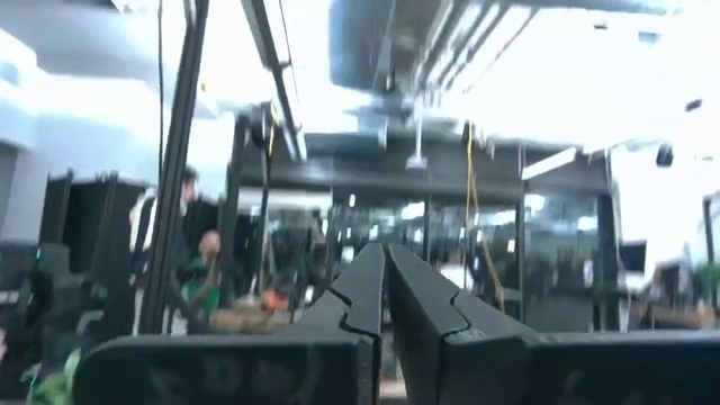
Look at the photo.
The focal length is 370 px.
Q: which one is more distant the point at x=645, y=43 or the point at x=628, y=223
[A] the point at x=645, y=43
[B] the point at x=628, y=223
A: B
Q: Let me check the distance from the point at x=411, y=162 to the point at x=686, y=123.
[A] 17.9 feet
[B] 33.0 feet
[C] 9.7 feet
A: C
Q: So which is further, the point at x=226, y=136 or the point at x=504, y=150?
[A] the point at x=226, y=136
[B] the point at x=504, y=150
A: B
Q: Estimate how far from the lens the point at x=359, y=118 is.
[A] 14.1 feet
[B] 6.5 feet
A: A
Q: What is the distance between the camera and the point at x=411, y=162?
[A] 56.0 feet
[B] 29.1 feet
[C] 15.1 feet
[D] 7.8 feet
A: C
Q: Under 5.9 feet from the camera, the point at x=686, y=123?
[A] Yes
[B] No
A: B
